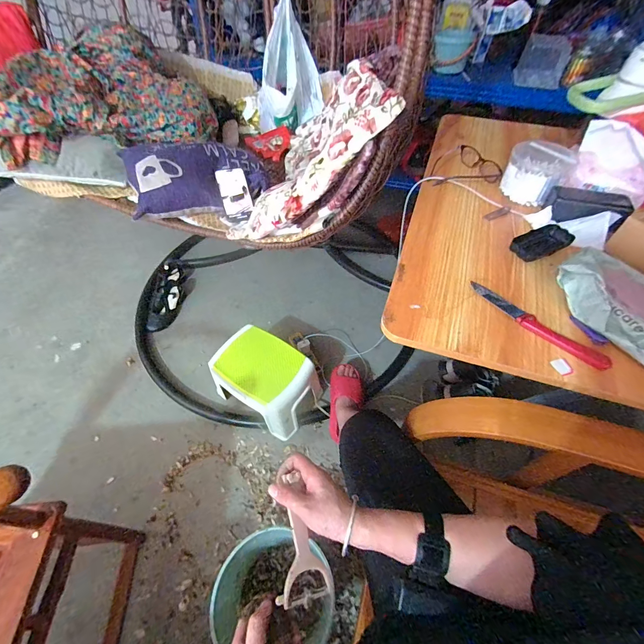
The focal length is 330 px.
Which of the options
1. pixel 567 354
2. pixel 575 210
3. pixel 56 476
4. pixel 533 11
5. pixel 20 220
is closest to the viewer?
pixel 567 354

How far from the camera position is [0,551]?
0.539m

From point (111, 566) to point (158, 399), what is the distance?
1.497ft

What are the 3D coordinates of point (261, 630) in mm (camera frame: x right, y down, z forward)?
(-65, 335, 355)

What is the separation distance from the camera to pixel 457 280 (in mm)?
541

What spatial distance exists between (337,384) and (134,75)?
114.7 centimetres

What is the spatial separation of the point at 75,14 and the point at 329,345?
1372 millimetres

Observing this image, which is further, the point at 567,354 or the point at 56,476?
the point at 56,476

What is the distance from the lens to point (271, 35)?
106.9 centimetres

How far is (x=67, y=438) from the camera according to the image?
3.408 ft

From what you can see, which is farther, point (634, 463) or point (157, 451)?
point (157, 451)

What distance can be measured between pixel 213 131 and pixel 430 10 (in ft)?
2.299

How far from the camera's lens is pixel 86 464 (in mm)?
993

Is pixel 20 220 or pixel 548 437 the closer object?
pixel 548 437

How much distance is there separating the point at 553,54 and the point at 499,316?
1.357 meters

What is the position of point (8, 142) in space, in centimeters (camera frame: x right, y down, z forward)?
(-81.8, -47.0, 85.4)

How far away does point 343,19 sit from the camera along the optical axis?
3.421 ft

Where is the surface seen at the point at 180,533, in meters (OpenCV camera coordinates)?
(-0.381, 0.569, 0.881)

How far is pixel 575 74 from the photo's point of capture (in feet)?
4.131

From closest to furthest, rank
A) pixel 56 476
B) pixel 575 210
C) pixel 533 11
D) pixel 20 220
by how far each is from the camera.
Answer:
pixel 575 210
pixel 56 476
pixel 533 11
pixel 20 220

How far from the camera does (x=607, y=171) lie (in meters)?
0.677

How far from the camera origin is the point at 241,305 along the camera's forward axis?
4.577 ft

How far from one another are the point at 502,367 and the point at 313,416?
2.325 feet
